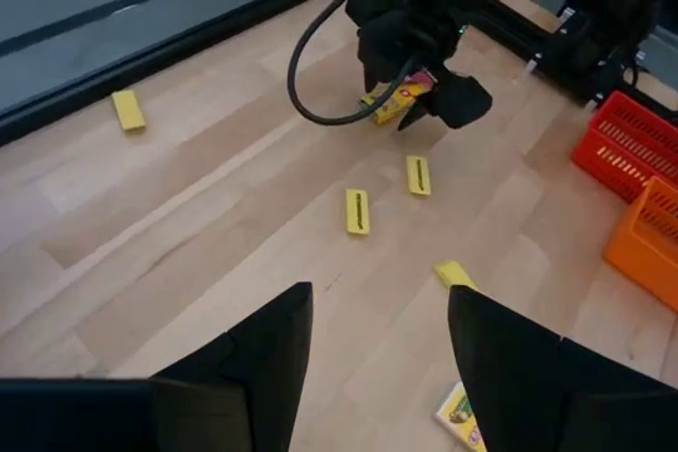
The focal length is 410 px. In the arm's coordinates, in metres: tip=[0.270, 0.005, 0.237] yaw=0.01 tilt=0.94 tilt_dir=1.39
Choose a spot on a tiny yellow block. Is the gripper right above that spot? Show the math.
Tiny yellow block: pixel (124, 98)
Spot straight below the gripper: (273, 420)
Error right in the image ≈ -0.189 m
Error up in the image ≈ 0.305 m
Image right, in the arm's axes = (cos(yaw), sin(yaw)) = (cos(0.01), sin(0.01)) = (1.000, 0.010)
Image up, in the arm's axes = (-sin(yaw), cos(yaw)) = (-0.010, 1.000)
Move = error right · image right + error up · image up = -0.189 · (1.000, 0.010) + 0.305 · (-0.010, 1.000) = (-0.192, 0.303) m
Target = tip + move = (0.270, 0.005) + (-0.192, 0.303) = (0.078, 0.308) m
Distance to move = √((-0.192)² + 0.303²) = 0.359 m
Lined up (within 0.02 m)? 0.359 ≥ 0.02, so no
